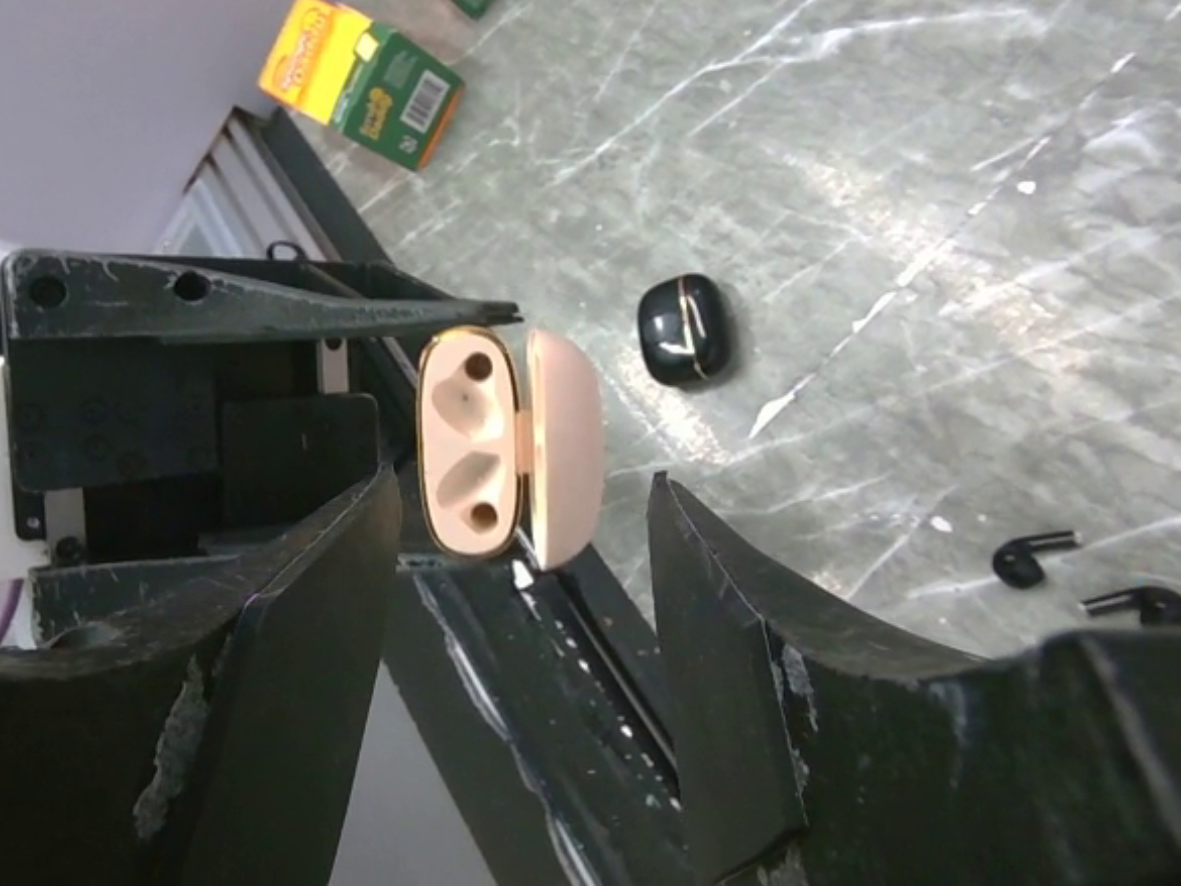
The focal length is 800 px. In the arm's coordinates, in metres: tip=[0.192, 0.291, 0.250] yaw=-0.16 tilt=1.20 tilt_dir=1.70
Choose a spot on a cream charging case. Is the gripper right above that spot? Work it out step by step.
Cream charging case: at (497, 451)
Where the gripper would land: (881, 544)
Error right in the picture ≈ -0.022 m
Error up in the picture ≈ 0.014 m
Picture right, in the arm's axes = (cos(yaw), sin(yaw)) = (cos(-0.16), sin(-0.16)) = (0.987, -0.159)
Picture up, in the arm's axes = (-sin(yaw), cos(yaw)) = (0.159, 0.987)
Move = error right × picture right + error up × picture up = -0.022 × (0.987, -0.159) + 0.014 × (0.159, 0.987) = (-0.019, 0.017) m
New position = tip + move = (0.192, 0.291) + (-0.019, 0.017) = (0.173, 0.308) m
Length of the move = √((-0.019)² + 0.017²) = 0.025 m
Lined up (within 0.02 m)? 0.025 ≥ 0.02, so no
